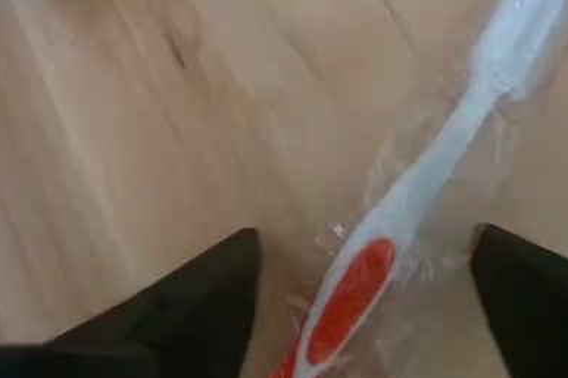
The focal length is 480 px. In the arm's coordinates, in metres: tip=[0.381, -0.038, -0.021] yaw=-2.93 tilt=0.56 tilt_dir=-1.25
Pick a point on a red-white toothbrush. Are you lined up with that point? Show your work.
Red-white toothbrush: at (355, 281)
Going straight down, the gripper lands at: (372, 245)
Gap right in the image: about -0.004 m
Gap up in the image: about -0.007 m
Image right, in the arm's axes = (cos(yaw), sin(yaw)) = (cos(-2.93), sin(-2.93)) = (-0.978, -0.210)
Image up, in the arm's axes = (-sin(yaw), cos(yaw)) = (0.210, -0.978)
Move = gap right * image right + gap up * image up = -0.004 * (-0.978, -0.210) + (-0.007) * (0.210, -0.978) = (0.002, 0.008) m
New position = tip + move = (0.381, -0.038) + (0.002, 0.008) = (0.383, -0.030) m
Length of the move = sqrt(0.002^2 + 0.008^2) = 0.008 m
Lined up (within 0.02 m)? 0.008 < 0.02, so yes
